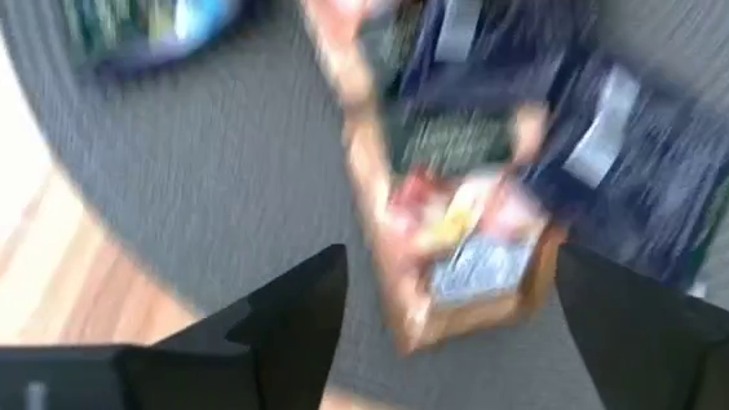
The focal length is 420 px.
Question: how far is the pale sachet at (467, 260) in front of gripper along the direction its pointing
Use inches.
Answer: Approximately 0.6 inches.

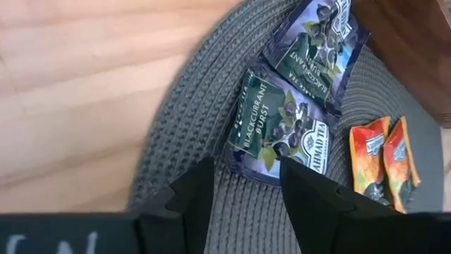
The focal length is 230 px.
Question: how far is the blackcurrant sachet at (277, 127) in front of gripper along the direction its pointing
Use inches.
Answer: Approximately 0.7 inches.

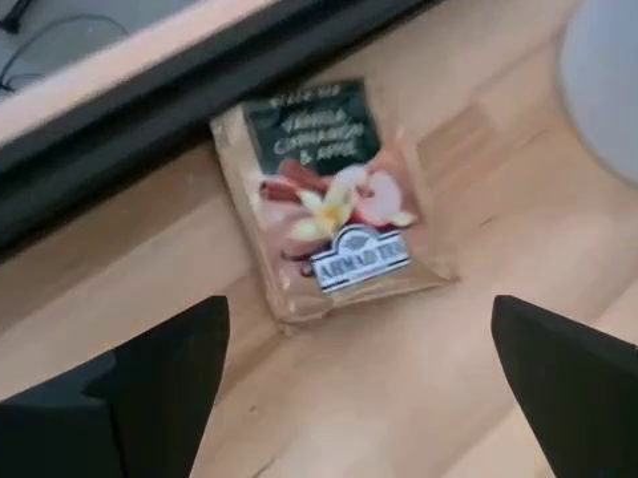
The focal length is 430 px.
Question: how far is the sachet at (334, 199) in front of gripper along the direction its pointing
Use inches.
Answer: Approximately 1.5 inches.

